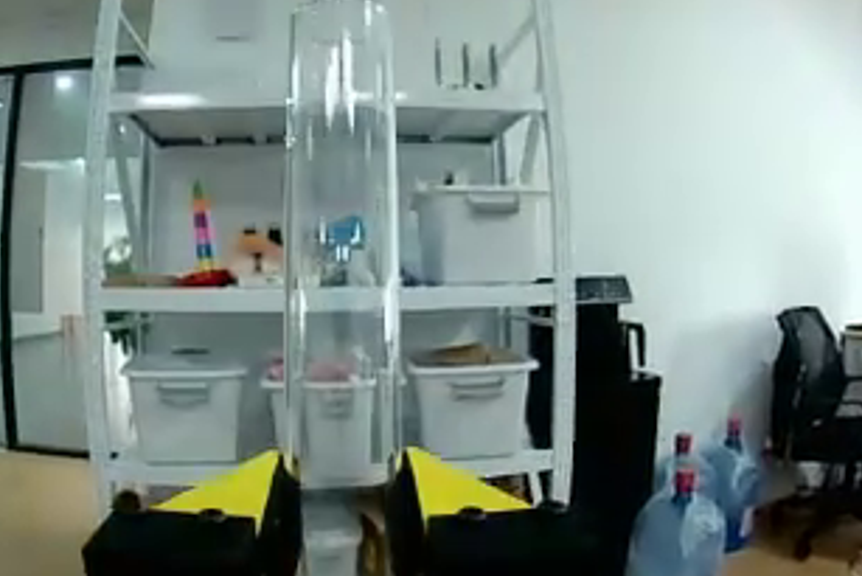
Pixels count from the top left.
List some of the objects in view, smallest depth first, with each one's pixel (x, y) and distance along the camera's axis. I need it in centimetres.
1. white metal shelf: [124, 470]; 125.4 cm
2. white storage bin: [186, 406]; 128.3 cm
3. white storage bin: [464, 411]; 131.9 cm
4. white metal shelf: [487, 296]; 135.5 cm
5. white storage bin: [467, 234]; 137.9 cm
6. white metal shelf: [169, 116]; 148.3 cm
7. blue water bottle: [731, 476]; 158.1 cm

